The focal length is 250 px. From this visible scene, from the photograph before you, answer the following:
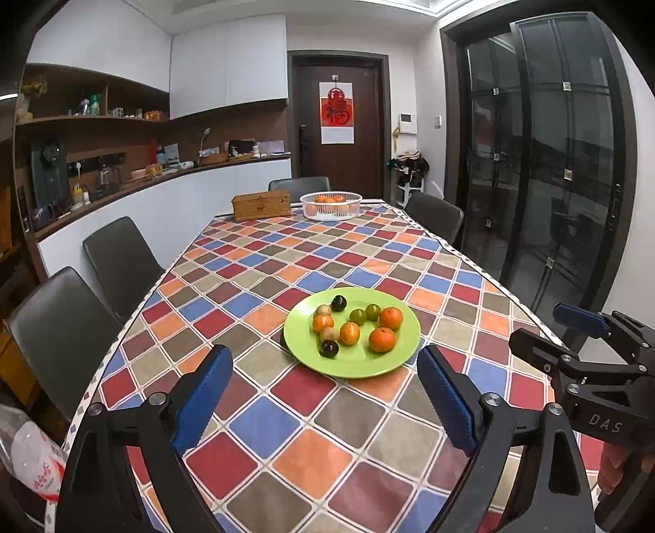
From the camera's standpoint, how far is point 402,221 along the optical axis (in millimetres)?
958

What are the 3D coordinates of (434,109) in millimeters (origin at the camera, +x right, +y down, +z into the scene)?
(957, -1472, 1684)

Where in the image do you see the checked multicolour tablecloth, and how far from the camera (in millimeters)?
(262, 427), 262 millimeters

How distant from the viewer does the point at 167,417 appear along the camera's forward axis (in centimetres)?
6.4

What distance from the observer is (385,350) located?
349 mm

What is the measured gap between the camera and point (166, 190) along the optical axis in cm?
141.3

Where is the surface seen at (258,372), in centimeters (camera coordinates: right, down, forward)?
(-9.7, 13.6, 34.0)

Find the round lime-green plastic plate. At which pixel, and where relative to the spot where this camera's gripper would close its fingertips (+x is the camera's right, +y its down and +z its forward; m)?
[352,367], offset (0.038, 0.086, 0.197)

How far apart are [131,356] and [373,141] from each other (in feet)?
8.627

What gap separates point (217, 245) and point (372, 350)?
66.0 centimetres

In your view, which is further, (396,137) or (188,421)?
(396,137)

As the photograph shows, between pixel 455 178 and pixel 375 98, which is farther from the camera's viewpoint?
pixel 375 98

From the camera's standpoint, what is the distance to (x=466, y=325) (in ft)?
1.333

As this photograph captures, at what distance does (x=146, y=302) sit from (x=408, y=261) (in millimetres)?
678

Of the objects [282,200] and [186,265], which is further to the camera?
[282,200]

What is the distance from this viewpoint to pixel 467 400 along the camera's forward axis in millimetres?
71

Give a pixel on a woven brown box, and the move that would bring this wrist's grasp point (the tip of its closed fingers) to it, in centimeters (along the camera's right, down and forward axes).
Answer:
[261,206], offset (-27.2, -34.4, 89.5)

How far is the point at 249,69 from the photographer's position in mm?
1416

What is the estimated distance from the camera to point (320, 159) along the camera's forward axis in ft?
7.616

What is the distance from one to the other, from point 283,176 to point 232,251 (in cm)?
141.8

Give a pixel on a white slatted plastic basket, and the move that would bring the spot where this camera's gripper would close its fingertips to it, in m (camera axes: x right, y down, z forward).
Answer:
[330,205], offset (0.024, -0.316, 0.815)
